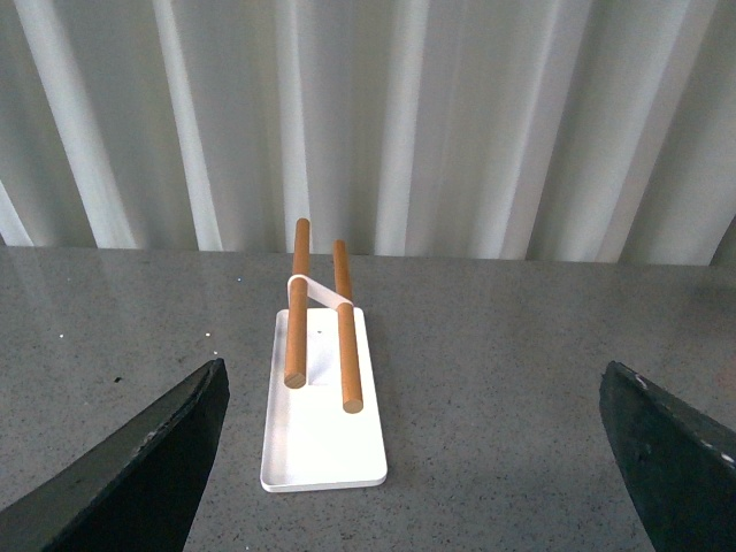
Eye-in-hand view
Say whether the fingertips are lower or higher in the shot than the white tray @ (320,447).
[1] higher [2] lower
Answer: [1]
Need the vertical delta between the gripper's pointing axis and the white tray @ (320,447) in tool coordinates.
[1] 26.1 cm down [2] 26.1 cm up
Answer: [1]
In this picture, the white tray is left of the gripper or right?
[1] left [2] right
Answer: [1]
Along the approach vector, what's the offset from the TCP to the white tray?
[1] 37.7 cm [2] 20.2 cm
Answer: [2]
